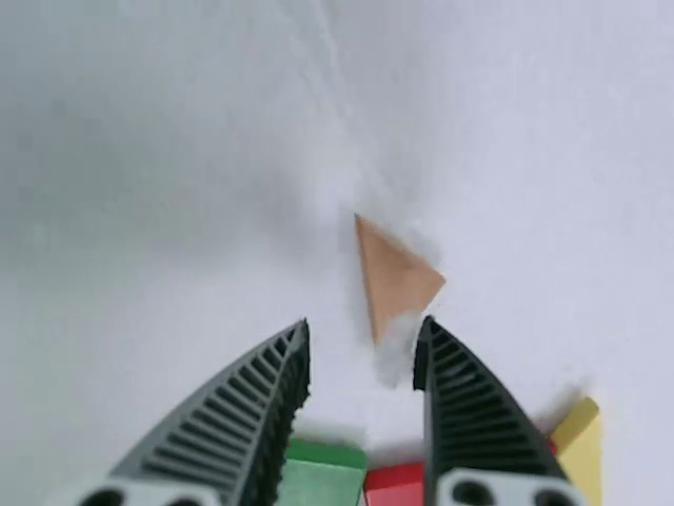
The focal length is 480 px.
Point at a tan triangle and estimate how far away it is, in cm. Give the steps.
Pixel: (395, 276)
Edge pixels: (364, 279), (432, 268)
Apparent size = √((432 - 364)² + (279 - 268)²) = 69 px
Real size ≈ 2.1 cm
Distance = focal length × real size / apparent size = 480 × 2.1 / 69 = 14.6 cm
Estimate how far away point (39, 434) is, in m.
0.150
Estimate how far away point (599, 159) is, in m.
0.137
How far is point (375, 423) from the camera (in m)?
0.156
